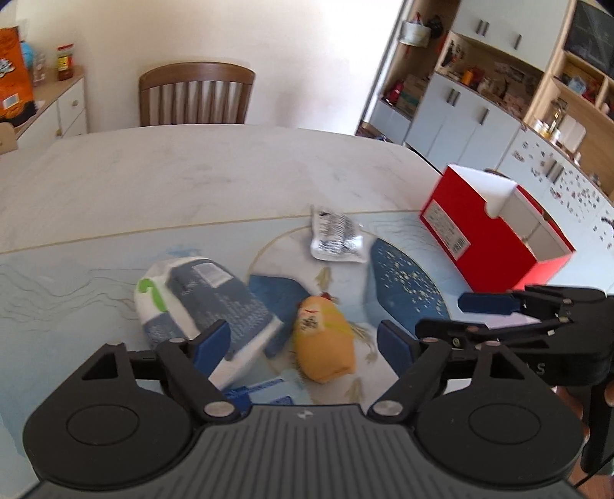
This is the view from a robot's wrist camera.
- Compared with 0.041 meters, is the silver packet narrower?
- No.
- Would a person carrying the red cardboard box @ 495,233 over to the silver packet have to move it toward the right or the left side of the photo?
- Left.
